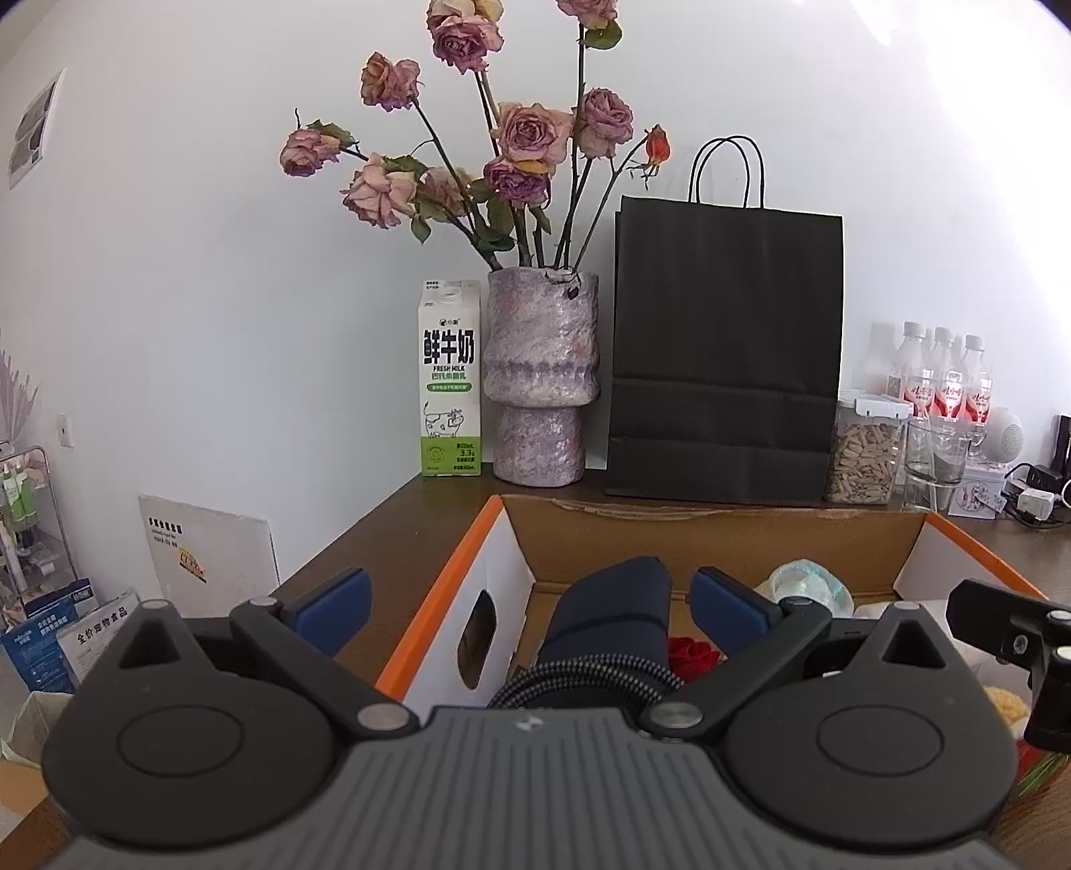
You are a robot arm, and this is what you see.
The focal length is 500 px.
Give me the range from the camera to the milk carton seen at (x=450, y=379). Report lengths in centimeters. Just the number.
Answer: 57.1
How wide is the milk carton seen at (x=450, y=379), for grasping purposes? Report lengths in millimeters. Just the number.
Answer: 72
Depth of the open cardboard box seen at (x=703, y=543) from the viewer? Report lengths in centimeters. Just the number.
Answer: 31.8
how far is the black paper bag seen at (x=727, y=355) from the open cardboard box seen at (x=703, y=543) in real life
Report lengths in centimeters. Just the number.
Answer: 25.7
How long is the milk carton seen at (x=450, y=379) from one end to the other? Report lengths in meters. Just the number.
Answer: 0.238
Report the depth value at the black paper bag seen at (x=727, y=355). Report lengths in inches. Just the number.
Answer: 19.5
